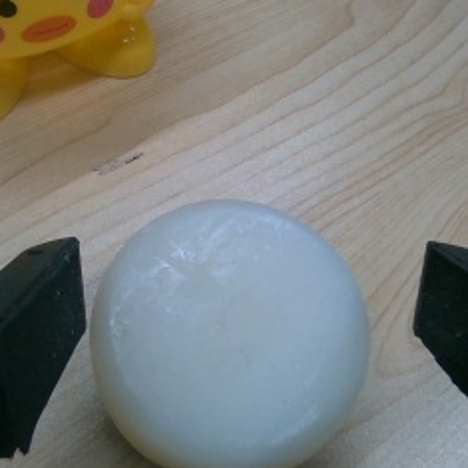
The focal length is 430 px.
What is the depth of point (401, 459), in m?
0.117
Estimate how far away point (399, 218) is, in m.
0.154
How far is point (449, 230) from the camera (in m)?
0.153
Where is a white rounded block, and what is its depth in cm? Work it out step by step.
Position in the image: (230, 325)
Endpoints: (92, 338), (367, 338)
Size in the image = 367 - 92 = 275 px
Real size: about 6.2 cm
Distance = focal length * real size / size in the image = 430 * 6.2 / 275 = 9.7 cm
